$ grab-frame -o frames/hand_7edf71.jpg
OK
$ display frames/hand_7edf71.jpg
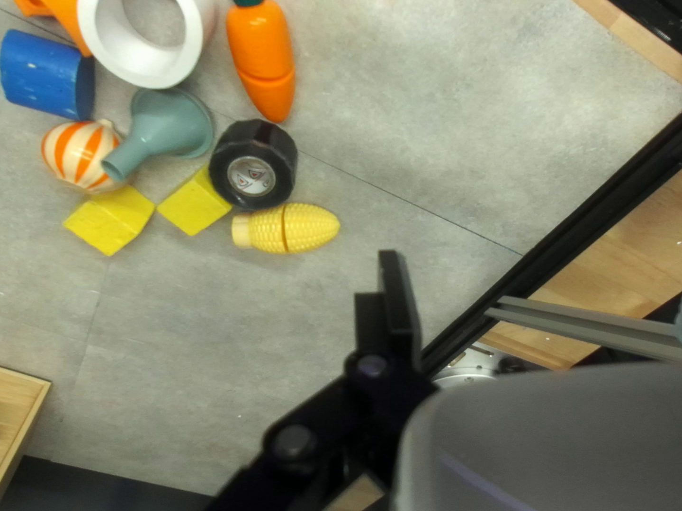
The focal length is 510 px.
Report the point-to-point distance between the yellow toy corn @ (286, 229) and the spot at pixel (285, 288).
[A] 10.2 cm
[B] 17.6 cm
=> [A] 10.2 cm
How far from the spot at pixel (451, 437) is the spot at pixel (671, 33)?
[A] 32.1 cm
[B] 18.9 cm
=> [A] 32.1 cm
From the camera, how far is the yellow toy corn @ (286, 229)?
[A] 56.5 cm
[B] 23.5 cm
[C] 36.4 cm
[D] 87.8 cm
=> [C] 36.4 cm
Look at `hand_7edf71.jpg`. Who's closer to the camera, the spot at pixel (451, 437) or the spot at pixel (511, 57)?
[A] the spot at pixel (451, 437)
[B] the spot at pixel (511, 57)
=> [A] the spot at pixel (451, 437)
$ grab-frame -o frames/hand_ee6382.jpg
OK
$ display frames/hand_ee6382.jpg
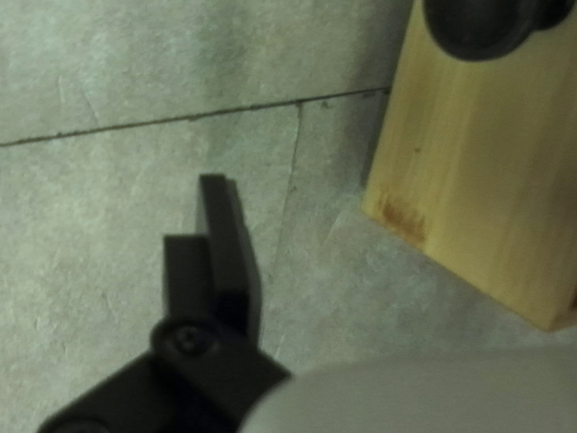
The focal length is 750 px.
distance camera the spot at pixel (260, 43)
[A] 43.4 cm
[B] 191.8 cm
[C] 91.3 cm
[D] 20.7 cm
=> [D] 20.7 cm
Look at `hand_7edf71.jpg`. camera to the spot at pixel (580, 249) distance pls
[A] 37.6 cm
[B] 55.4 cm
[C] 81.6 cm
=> [A] 37.6 cm
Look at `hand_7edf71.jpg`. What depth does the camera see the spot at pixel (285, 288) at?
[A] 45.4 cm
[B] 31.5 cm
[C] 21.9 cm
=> [A] 45.4 cm
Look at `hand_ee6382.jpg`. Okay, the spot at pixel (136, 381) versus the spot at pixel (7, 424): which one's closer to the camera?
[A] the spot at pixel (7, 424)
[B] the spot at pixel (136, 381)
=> [B] the spot at pixel (136, 381)
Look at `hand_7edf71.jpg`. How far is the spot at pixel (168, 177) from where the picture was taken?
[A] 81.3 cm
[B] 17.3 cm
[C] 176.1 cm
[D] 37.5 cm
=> [D] 37.5 cm
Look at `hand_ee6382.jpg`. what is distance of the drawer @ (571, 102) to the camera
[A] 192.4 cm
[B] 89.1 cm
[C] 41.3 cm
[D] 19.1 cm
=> [D] 19.1 cm
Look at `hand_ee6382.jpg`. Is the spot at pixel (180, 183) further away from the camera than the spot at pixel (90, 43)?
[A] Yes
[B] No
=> [A] Yes
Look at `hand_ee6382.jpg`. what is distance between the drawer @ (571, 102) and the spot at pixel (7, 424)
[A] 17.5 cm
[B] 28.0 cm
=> [A] 17.5 cm
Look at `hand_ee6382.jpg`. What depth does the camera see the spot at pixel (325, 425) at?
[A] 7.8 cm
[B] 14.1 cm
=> [A] 7.8 cm
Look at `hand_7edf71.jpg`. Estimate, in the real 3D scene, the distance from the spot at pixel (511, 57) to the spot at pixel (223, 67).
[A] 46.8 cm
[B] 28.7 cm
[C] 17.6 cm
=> [C] 17.6 cm
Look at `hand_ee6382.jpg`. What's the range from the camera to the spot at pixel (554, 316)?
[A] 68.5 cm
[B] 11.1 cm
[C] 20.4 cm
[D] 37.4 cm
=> [C] 20.4 cm
